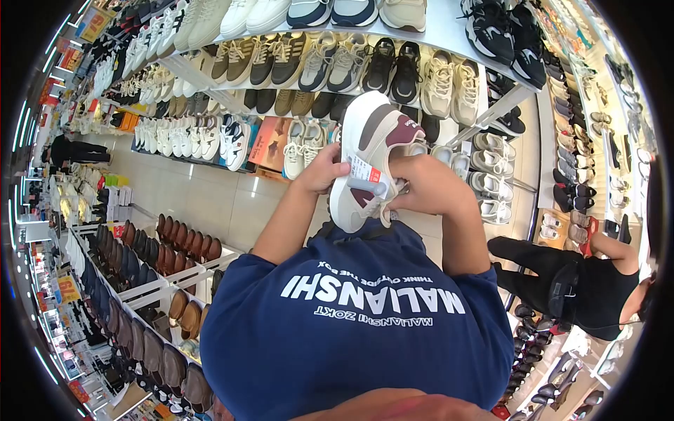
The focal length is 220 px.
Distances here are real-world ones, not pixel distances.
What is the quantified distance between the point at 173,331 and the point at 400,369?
4.256 ft

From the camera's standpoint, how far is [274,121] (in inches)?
44.95

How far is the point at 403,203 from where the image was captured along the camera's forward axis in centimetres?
30.8

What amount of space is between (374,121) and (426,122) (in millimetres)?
813

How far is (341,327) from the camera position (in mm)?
197

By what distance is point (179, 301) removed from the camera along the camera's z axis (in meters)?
0.730

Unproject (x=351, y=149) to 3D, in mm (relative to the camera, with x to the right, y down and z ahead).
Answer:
(25, -88, 311)

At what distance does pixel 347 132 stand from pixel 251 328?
0.933ft

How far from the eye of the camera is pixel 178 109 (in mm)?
1140

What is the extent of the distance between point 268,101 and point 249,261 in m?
0.984

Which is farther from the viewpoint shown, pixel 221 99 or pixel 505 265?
pixel 505 265

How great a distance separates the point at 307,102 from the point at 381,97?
0.854 metres

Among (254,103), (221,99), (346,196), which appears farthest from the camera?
(254,103)

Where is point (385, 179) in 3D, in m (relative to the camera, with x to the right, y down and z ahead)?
(0.070, -0.041, 0.290)

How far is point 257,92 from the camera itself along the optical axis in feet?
3.365

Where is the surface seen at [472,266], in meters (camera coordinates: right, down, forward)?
(0.241, 0.101, 0.310)

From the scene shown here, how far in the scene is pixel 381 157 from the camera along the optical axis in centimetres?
27.8

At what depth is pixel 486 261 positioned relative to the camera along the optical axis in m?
0.313

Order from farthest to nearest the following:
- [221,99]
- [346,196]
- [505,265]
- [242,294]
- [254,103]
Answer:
[505,265] > [254,103] > [221,99] > [346,196] > [242,294]

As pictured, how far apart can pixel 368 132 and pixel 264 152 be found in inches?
39.14

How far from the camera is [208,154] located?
42.88 inches

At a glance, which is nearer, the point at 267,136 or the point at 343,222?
the point at 343,222

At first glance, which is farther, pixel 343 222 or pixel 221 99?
pixel 221 99
